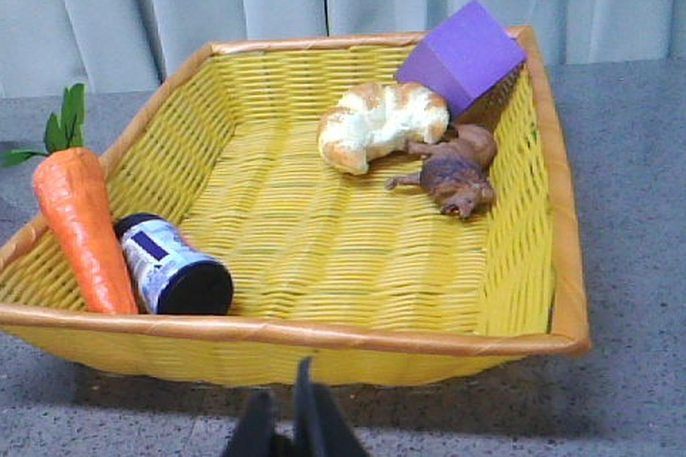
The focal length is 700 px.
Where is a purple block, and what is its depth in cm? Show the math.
Position in the image: (470, 53)
Edge pixels: (429, 88), (500, 24)
Size in pixels = √((500 - 429)² + (88 - 24)²) = 96 px
Physical size ≈ 6.9 cm
Distance from the camera = focal length · physical size / size in pixels = 700 · 6.9 / 96 = 50.3 cm
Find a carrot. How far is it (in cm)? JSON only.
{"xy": [69, 181], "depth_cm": 39.2}
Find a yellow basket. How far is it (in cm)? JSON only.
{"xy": [375, 285], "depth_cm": 41.3}
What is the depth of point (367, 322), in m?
0.39
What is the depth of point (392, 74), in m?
0.60
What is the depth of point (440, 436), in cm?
31.9
